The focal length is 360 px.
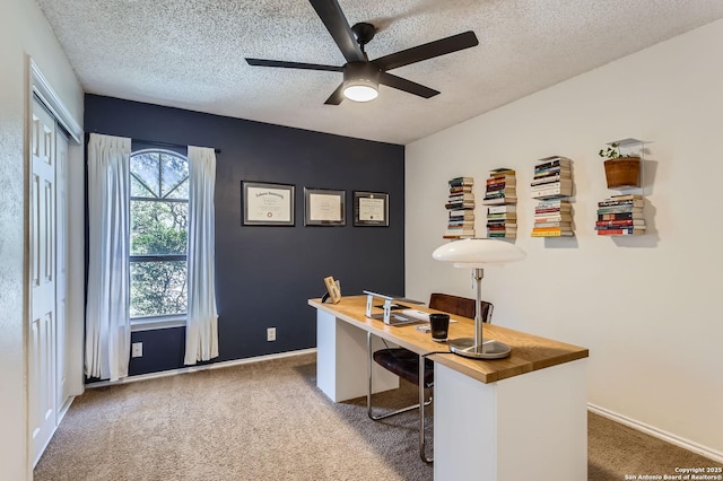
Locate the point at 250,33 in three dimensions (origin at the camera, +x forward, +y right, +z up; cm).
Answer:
(215, -66, 123)

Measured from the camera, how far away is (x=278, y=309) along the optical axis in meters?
3.77

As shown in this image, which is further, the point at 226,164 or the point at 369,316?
the point at 226,164

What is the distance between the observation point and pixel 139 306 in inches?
131

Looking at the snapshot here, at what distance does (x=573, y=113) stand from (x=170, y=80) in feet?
10.0

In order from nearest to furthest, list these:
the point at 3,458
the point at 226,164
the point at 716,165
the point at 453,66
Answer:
the point at 3,458 → the point at 716,165 → the point at 453,66 → the point at 226,164

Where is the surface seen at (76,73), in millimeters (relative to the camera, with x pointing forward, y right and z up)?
(2658, -2087, 1219)

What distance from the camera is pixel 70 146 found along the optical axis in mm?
2803

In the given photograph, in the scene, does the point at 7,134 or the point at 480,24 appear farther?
the point at 480,24

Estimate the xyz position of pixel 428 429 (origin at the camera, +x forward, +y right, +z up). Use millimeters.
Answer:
(2324, 430, -1211)

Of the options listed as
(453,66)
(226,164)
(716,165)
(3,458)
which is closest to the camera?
(3,458)

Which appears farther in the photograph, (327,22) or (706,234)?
(706,234)

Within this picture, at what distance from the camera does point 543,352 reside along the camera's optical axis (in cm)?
155

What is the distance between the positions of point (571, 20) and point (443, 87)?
1021 millimetres

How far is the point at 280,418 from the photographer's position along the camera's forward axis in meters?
2.49

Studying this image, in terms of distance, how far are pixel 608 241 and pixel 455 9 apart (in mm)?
1814

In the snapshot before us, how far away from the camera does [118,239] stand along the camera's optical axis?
3.00 meters

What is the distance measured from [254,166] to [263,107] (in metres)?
0.61

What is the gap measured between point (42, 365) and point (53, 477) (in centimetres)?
62

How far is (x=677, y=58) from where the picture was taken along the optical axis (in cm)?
216

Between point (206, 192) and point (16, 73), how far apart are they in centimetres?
179

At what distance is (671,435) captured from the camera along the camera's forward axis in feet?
7.11

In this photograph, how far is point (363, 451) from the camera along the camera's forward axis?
210 cm
